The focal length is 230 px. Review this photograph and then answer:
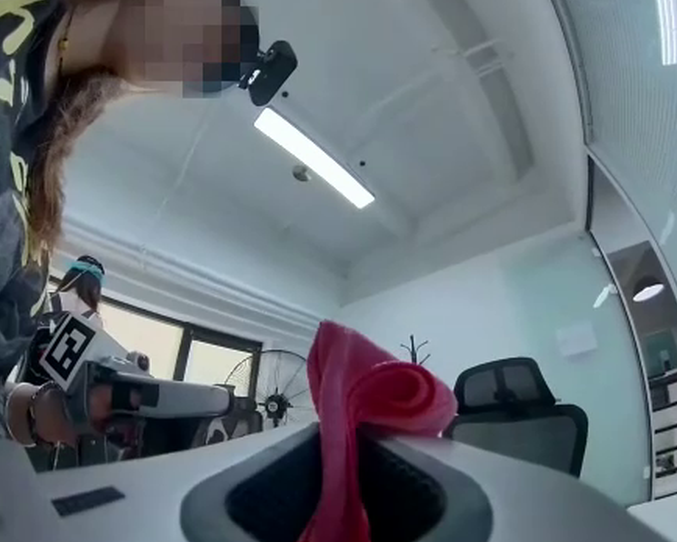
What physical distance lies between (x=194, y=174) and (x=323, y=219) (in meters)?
1.691

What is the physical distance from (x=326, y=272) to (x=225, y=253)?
5.058 feet

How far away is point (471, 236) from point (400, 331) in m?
1.397

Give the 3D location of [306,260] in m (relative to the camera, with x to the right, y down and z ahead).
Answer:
(-0.465, -0.164, 3.442)

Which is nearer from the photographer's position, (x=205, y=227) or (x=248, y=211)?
(x=205, y=227)

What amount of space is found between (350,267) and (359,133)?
83.35 inches

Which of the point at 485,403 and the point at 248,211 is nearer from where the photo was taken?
the point at 485,403

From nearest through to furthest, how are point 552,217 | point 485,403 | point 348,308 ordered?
1. point 485,403
2. point 552,217
3. point 348,308

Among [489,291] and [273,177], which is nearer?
[489,291]

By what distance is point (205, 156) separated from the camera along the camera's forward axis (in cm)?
234.8

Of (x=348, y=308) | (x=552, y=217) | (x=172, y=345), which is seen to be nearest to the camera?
(x=552, y=217)

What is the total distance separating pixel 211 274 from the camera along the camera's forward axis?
2.025 metres

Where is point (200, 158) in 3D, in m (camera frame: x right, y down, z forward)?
(-1.510, -1.284, 2.356)

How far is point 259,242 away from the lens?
2.987 m

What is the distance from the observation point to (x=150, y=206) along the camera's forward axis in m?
2.157

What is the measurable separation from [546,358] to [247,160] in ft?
11.097

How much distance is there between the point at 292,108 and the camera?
6.645 ft

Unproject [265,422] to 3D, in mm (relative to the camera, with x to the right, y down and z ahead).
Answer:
(-812, 1627, 2182)

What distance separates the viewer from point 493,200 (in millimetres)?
2497

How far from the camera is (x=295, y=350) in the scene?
297.8cm

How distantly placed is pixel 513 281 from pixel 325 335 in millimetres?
2401

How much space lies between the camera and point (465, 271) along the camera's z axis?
2334 mm

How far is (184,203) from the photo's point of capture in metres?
2.441
